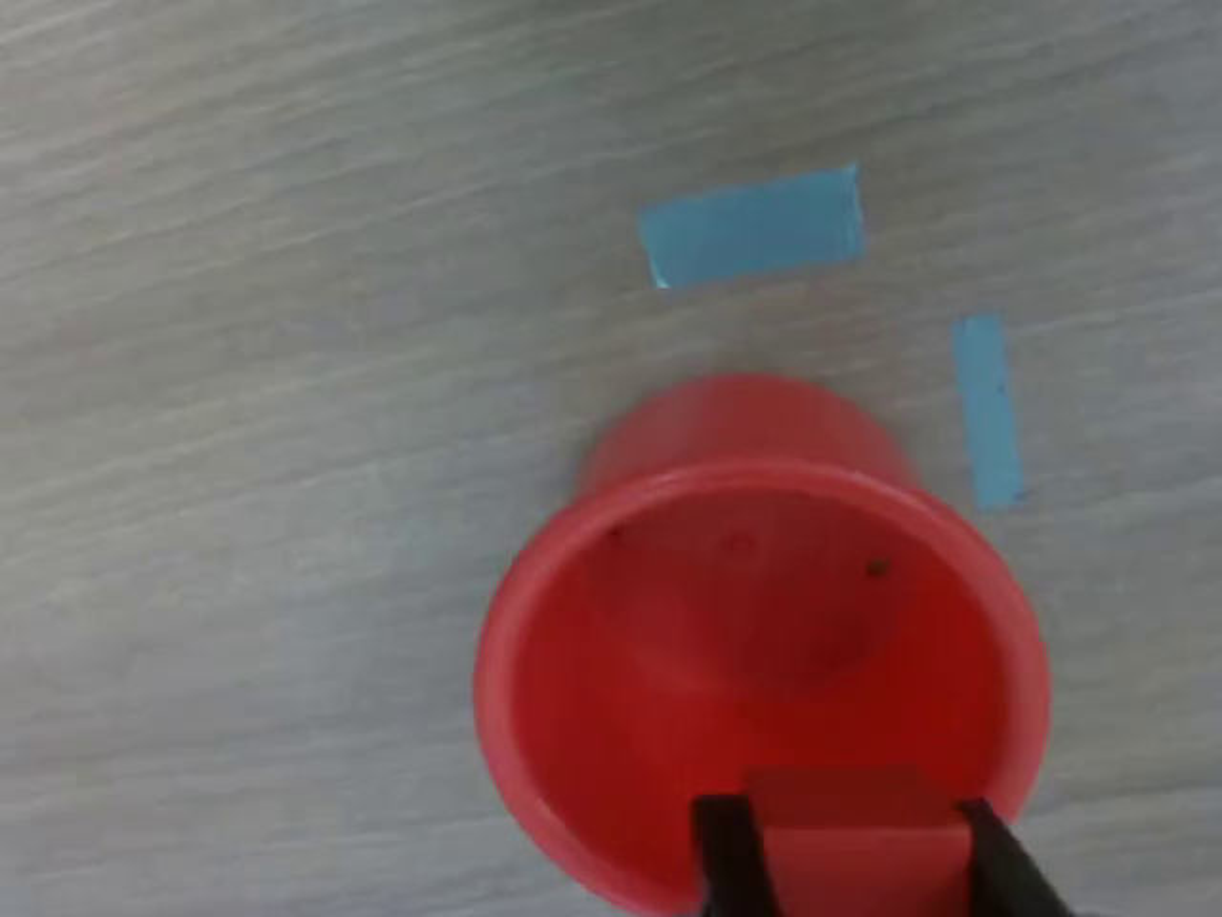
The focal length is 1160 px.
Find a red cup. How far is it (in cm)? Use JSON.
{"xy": [749, 597], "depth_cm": 26.6}
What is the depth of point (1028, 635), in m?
0.187
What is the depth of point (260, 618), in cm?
28.4
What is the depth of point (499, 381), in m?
0.256
